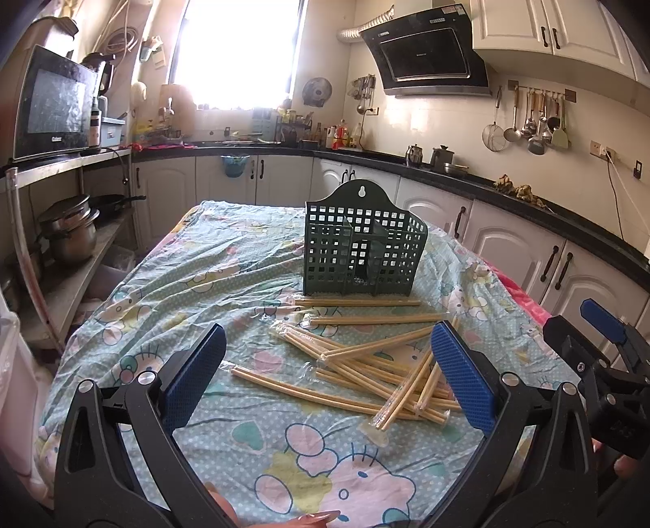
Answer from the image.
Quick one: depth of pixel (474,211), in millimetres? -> Roughly 797 mm.
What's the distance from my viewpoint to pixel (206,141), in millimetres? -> Roughly 1729 mm.
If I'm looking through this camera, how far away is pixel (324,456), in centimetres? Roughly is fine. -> Roughly 15 cm.
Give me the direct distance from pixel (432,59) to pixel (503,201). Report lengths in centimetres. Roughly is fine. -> Roughly 113 cm.
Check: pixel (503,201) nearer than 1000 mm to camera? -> Yep.
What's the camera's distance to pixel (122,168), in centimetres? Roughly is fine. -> Roughly 104 cm.
